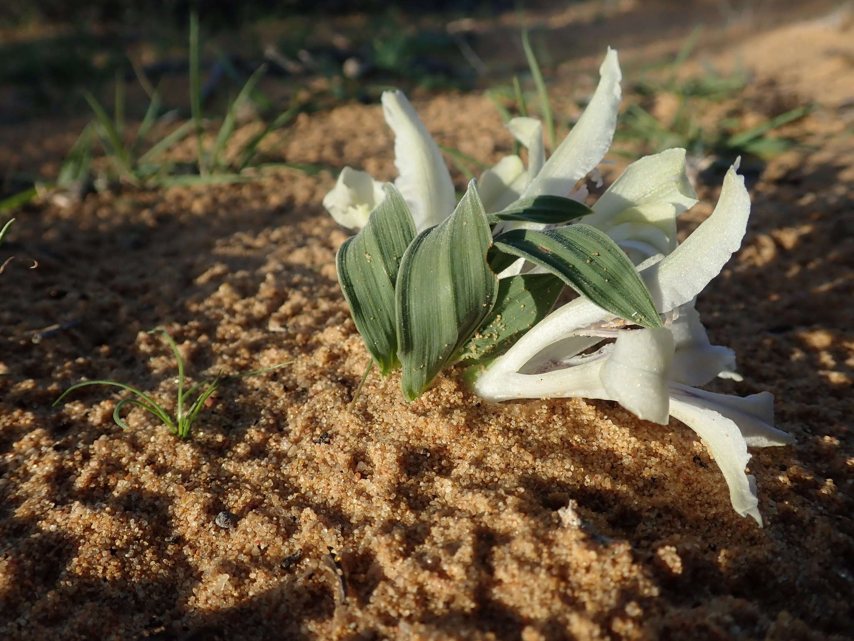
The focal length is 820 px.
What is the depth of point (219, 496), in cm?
18.1
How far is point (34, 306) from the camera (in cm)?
24.3
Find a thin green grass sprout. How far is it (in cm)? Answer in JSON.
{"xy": [181, 401], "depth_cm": 19.4}
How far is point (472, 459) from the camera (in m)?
0.178
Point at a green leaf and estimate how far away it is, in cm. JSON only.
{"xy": [443, 293], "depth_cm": 17.3}
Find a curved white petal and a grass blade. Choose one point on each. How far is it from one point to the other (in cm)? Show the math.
Curved white petal: at (702, 248), depth ~ 16.0 cm
Grass blade: at (197, 88), depth ~ 32.4 cm
Gap in the image plane ~ 16.5 cm
Depth gap = 32.4 - 16.0 = 16.4 cm
Total distance = sqrt(gap in the image plane**2 + depth gap**2) = sqrt(16.5**2 + 16.4**2) = 23.3 cm
